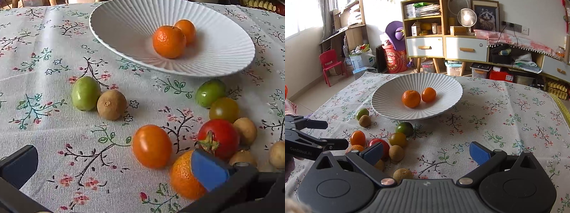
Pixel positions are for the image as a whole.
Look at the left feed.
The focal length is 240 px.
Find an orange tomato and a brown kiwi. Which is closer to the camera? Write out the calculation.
Orange tomato: at (151, 146), depth ~ 17.1 cm
Brown kiwi: at (111, 104), depth ~ 20.7 cm
Compare the depths: 17.1 < 20.7
Closer to the camera: orange tomato
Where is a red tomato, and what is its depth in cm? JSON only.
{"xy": [218, 137], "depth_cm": 17.2}
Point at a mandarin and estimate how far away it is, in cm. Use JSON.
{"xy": [183, 179], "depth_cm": 15.0}
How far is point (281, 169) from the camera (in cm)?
17.1
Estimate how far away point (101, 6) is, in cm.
30.7
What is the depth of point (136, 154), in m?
0.18
